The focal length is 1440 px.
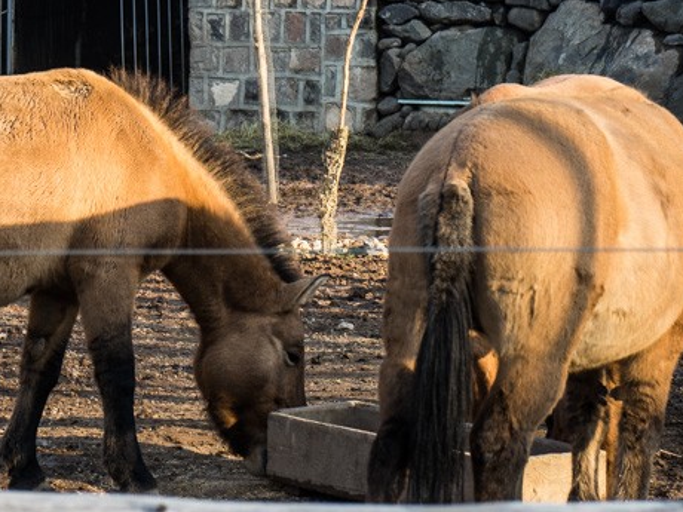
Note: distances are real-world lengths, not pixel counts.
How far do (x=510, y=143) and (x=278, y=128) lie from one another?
1217 centimetres

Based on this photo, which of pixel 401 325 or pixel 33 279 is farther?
pixel 33 279

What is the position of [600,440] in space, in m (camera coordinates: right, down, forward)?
(0.86, 0.62, 4.93)

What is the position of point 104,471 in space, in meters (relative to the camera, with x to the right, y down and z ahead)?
(-0.91, 0.83, 5.51)

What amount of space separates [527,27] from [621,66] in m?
1.17

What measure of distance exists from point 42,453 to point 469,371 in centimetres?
256

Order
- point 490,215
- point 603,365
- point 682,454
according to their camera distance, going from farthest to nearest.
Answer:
point 682,454 > point 603,365 > point 490,215

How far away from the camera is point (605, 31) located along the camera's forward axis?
16.0 meters

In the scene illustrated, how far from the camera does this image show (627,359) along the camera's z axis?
4815 millimetres

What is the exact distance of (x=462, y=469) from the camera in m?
3.75

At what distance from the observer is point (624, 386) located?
4.86m

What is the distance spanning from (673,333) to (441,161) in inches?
51.1

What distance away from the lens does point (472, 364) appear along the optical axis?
12.7 feet

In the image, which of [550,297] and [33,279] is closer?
[550,297]

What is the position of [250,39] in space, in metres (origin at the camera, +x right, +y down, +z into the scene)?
(-1.03, -2.45, 16.21)

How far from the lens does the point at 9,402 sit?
653 centimetres

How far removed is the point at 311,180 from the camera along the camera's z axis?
13.2 m

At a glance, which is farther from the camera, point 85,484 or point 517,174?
point 85,484

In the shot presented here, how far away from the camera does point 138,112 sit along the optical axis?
534 cm

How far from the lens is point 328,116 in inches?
636

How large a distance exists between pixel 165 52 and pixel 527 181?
1730cm

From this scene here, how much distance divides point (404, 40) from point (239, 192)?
11161 millimetres

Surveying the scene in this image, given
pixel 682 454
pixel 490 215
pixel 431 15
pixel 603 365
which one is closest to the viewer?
pixel 490 215
